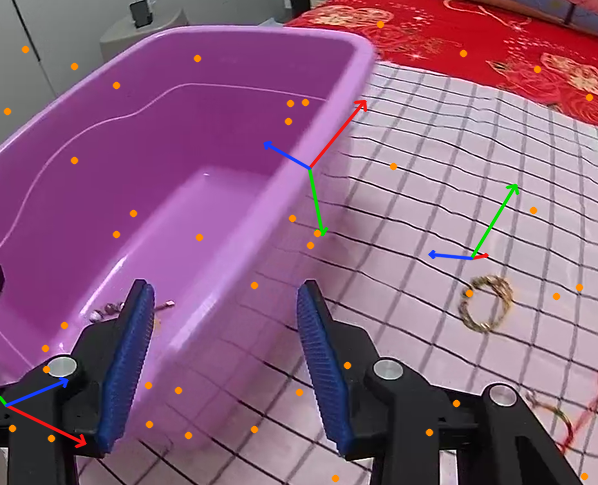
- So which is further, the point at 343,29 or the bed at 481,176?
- The point at 343,29
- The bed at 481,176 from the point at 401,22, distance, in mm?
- 540 mm
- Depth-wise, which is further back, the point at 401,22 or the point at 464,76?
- The point at 401,22
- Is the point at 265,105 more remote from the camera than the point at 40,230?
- Yes
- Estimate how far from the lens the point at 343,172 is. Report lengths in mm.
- 357 mm
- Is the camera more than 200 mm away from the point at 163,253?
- Yes
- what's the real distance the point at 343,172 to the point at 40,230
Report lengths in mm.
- 284 mm
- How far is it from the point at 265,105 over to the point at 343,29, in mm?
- 517 mm
